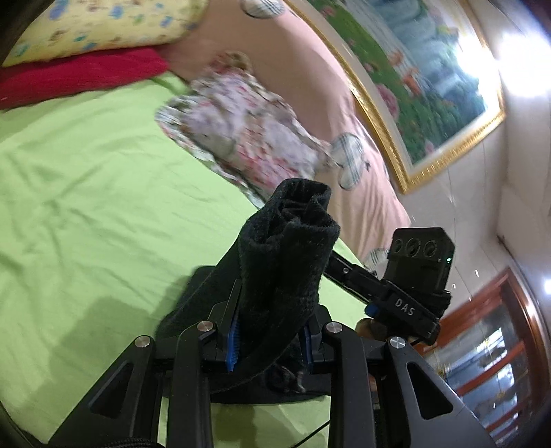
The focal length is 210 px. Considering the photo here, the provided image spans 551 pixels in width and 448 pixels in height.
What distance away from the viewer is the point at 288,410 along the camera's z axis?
9.43 inches

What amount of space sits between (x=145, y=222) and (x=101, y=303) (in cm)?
12.2

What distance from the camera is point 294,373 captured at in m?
0.273

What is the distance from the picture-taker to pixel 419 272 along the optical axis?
0.556 feet

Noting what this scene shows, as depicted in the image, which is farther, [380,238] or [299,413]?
[380,238]

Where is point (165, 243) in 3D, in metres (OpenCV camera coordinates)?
(-0.138, 0.015, 0.255)

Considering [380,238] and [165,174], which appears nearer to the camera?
[165,174]

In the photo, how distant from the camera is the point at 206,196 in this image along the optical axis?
1.220 ft

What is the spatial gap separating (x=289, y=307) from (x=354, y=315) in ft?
2.310

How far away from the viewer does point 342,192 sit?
718mm

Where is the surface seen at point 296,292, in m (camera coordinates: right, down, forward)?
(0.010, 0.022, 0.076)

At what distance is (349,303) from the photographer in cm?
67.7

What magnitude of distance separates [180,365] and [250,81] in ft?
1.840

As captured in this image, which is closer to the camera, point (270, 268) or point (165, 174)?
point (270, 268)

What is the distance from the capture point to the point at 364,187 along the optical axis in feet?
2.463

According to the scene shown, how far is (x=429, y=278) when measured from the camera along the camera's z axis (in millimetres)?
154

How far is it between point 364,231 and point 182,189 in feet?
2.570

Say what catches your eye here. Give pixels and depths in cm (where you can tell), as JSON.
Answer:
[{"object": "black pants", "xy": [289, 248], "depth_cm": 7.1}, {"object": "green bed", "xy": [86, 206]}]
